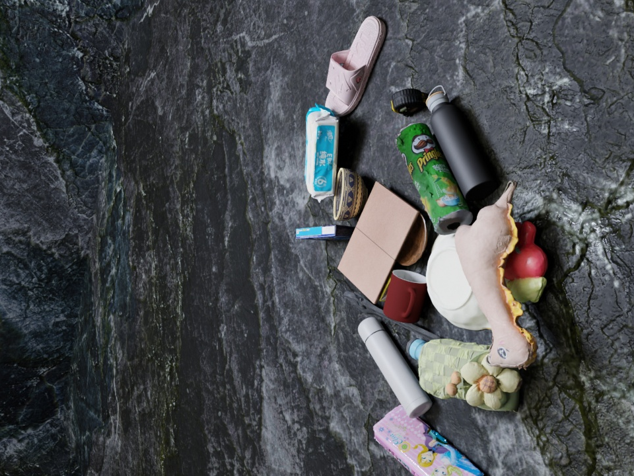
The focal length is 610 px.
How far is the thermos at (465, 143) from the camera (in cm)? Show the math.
Opposite edges: (433, 89), (485, 197)
True span parallel to the image plane ≈ 21.6 cm
Span in the image = √((485 - 433)² + (197 - 89)²) = 120 px
Distance = focal length × true span / span in the image = 610 × 21.6 / 120 = 109.8 cm
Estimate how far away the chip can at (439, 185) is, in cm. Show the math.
Opposite edges: (404, 127), (454, 232)
True span parallel to the image plane ≈ 21.3 cm
Span in the image = √((454 - 404)² + (232 - 127)²) = 116 px
Distance = focal length × true span / span in the image = 610 × 21.3 / 116 = 112.0 cm
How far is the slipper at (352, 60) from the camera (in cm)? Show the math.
Opposite edges: (375, 16), (335, 115)
True span parallel to the image plane ≈ 23.4 cm
Span in the image = √((375 - 335)² + (115 - 16)²) = 107 px
Distance = focal length × true span / span in the image = 610 × 23.4 / 107 = 133.4 cm
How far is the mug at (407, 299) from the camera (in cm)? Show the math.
Opposite edges: (412, 271), (398, 321)
True span parallel to the image plane ≈ 9.9 cm
Span in the image = √((412 - 398)² + (321 - 271)²) = 52 px
Distance = focal length × true span / span in the image = 610 × 9.9 / 52 = 116.1 cm
